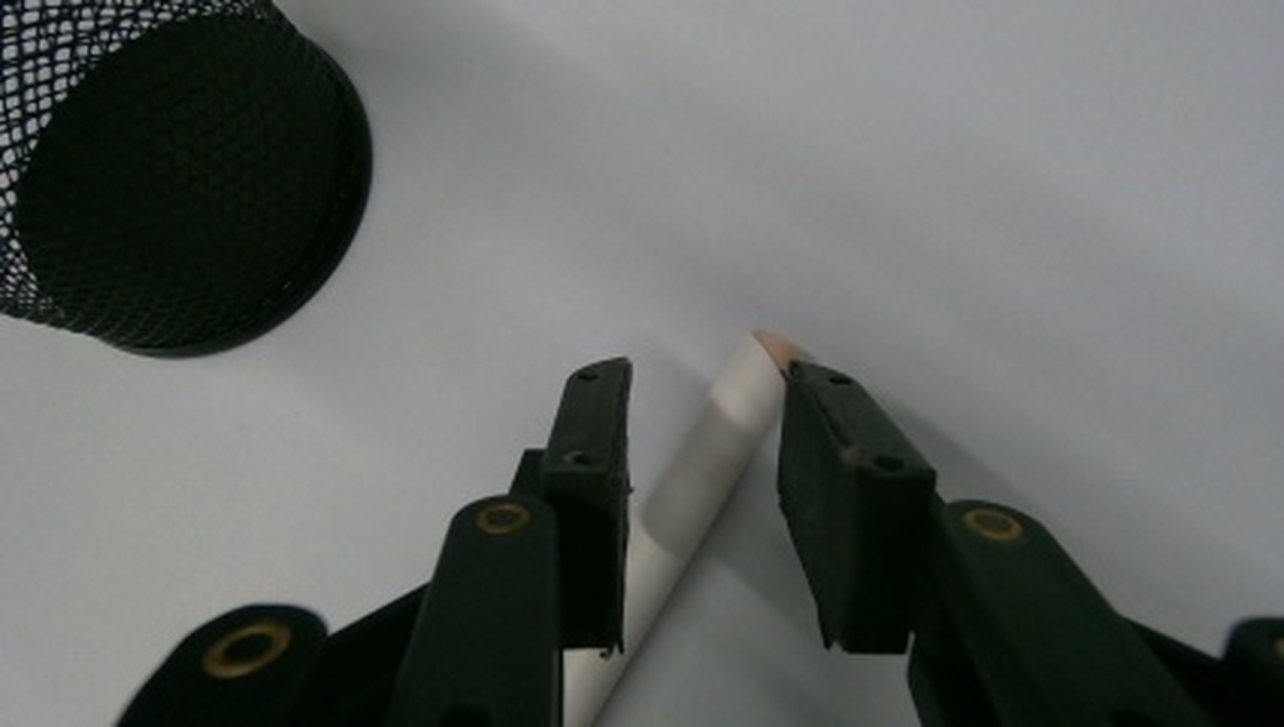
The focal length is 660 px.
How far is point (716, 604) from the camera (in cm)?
12.5
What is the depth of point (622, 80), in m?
0.146
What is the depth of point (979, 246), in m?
0.130
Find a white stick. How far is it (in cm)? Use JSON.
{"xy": [746, 395], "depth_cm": 11.9}
